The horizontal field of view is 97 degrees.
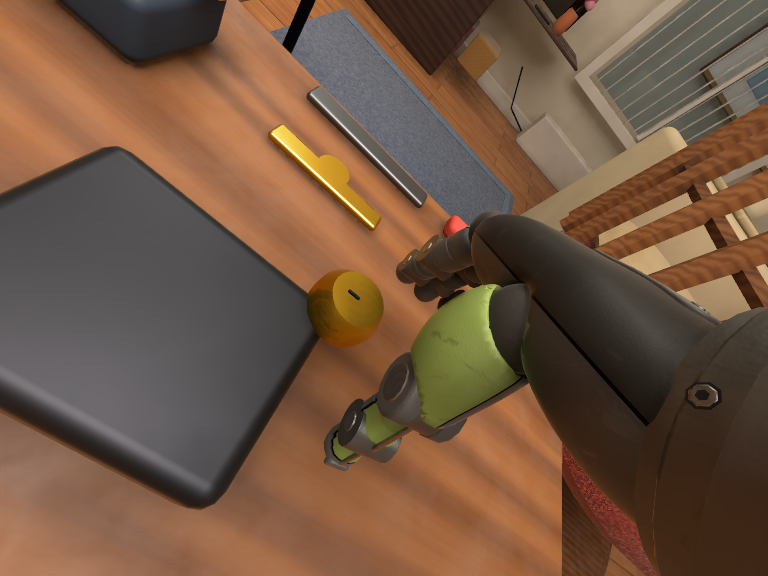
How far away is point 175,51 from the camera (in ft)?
0.835

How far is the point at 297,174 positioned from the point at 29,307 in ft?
0.673

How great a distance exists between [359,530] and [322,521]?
0.026 metres

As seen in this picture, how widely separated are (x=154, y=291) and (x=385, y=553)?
0.200 meters

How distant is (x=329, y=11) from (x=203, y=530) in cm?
258.3

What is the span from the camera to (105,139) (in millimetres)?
206

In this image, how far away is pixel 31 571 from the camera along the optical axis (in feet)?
0.421

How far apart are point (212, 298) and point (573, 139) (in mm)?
3951

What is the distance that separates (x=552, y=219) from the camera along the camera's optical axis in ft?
6.434

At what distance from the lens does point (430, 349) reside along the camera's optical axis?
9.6cm

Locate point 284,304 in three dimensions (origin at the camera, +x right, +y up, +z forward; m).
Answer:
(-0.052, -0.009, 0.179)

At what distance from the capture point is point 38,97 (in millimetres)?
193

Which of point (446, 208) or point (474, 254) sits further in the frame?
point (446, 208)

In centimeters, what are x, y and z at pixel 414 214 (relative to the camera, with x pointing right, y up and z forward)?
(3.3, 8.0, 36.9)

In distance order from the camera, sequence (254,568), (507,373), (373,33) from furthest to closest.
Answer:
(373,33) > (254,568) > (507,373)

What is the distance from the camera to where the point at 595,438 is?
60 millimetres

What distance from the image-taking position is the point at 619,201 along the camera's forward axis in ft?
3.308

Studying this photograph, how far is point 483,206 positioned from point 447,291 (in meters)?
2.168

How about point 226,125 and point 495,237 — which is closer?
point 495,237

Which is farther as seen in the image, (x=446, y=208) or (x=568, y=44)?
(x=568, y=44)

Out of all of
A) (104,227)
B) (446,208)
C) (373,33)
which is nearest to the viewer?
(104,227)

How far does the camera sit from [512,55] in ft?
9.926

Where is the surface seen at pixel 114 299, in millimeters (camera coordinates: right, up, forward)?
(-107, -5, 135)
